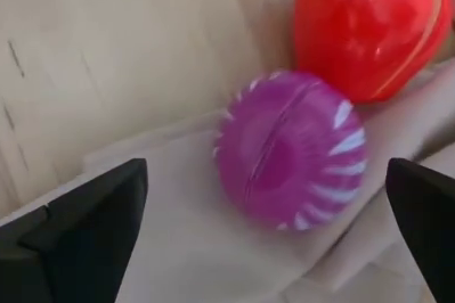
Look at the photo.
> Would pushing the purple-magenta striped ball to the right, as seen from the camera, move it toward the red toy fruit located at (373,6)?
yes
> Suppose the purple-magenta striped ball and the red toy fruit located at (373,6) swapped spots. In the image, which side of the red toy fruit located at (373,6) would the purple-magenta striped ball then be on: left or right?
right
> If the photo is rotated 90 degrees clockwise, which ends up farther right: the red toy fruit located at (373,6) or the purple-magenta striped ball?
the red toy fruit
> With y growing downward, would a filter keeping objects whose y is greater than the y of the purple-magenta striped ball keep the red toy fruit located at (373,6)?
no
